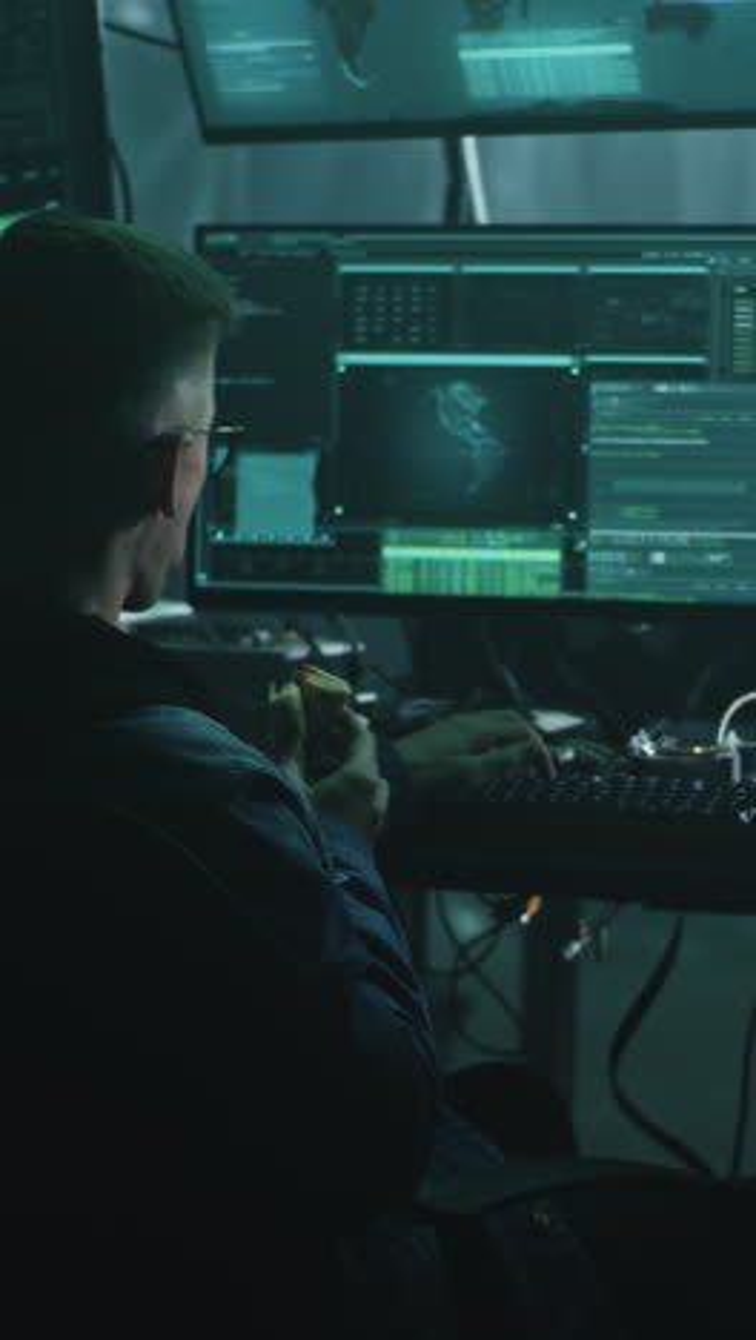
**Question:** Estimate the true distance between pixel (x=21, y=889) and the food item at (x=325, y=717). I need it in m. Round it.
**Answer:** 0.7 metres

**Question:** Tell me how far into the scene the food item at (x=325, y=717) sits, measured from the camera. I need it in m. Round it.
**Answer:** 2.6 metres

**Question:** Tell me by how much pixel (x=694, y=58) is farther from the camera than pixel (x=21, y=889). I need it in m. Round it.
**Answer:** 1.3 metres

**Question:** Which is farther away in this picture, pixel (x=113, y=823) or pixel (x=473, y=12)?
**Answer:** Pixel (x=473, y=12)

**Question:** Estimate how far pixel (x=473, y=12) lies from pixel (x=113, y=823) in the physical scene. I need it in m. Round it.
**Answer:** 1.6 metres

